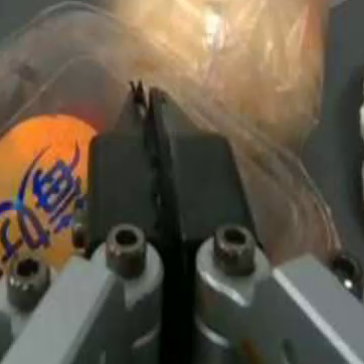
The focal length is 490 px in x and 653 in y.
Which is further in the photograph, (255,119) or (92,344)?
(255,119)

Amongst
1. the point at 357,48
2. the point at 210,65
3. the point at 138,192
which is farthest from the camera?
the point at 357,48

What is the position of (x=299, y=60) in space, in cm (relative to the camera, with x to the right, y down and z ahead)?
(3.7, -2.9, 16.1)

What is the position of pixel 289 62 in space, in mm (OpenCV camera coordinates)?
(33, -29, 159)

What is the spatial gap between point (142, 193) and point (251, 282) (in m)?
0.030

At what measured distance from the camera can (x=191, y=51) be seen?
0.497 feet

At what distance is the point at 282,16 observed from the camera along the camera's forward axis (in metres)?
0.156

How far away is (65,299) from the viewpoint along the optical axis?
7.7cm

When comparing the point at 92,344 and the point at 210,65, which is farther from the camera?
the point at 210,65

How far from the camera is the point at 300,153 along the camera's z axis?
18.3 centimetres

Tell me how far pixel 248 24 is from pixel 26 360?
4.27 inches

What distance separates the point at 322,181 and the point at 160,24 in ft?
0.232

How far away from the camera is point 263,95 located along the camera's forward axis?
159 millimetres

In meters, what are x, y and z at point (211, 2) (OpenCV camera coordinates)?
(0.009, -0.041, 0.150)

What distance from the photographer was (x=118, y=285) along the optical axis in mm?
84

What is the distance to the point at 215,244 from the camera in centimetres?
9.7

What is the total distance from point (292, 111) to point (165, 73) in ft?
0.141

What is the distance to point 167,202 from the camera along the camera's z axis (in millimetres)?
109

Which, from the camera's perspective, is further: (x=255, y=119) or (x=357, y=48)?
(x=357, y=48)

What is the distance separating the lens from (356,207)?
17.6cm

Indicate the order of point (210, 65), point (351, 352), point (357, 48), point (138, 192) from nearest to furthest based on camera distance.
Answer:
point (351, 352) < point (138, 192) < point (210, 65) < point (357, 48)
